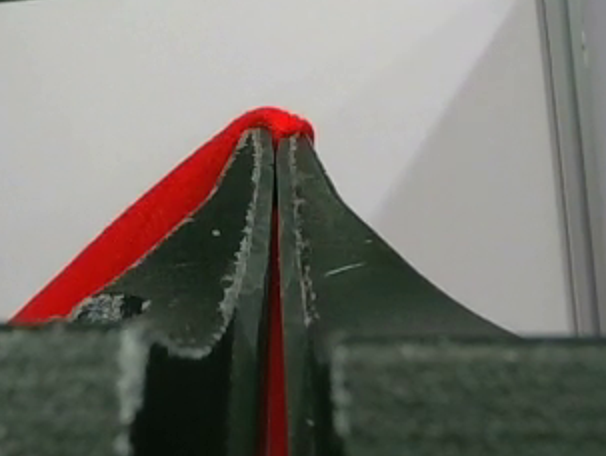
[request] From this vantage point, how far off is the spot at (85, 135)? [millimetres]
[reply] 737 millimetres
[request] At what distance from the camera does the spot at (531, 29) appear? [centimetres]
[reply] 77.5 centimetres
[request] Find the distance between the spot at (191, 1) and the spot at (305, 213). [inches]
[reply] 26.6 inches
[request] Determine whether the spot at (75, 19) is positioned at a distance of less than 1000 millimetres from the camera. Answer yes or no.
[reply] Yes
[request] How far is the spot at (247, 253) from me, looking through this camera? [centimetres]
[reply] 9.3 centimetres
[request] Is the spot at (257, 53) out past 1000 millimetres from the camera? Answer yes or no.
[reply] No
